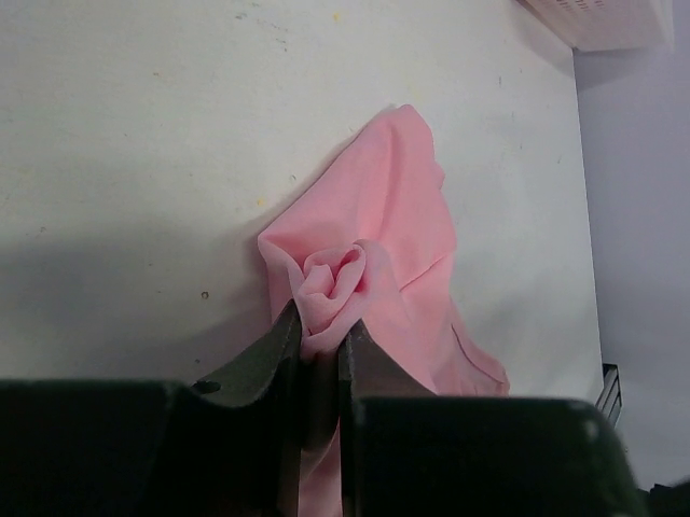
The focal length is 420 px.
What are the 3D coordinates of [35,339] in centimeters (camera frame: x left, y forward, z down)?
(8.2, 11.1, 2.1)

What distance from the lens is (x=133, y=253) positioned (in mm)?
131

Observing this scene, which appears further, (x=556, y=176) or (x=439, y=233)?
(x=556, y=176)

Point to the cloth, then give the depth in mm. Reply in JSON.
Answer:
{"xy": [377, 232], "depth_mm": 211}

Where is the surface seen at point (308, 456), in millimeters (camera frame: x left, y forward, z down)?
(10, 120, 56)

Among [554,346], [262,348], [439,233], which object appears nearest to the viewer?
[262,348]

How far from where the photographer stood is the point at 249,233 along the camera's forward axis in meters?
0.164

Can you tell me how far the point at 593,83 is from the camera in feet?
2.064

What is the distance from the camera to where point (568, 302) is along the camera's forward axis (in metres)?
0.495

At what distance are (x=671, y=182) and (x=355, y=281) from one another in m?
0.656

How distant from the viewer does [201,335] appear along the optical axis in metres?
0.147

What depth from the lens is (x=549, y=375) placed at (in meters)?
0.429

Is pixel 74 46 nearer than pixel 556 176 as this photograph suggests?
Yes

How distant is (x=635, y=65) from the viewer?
59.3cm

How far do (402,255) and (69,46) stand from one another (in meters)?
0.158

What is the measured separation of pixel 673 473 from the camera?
2.194 feet

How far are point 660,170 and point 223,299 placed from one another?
682 millimetres

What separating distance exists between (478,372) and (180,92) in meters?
0.244
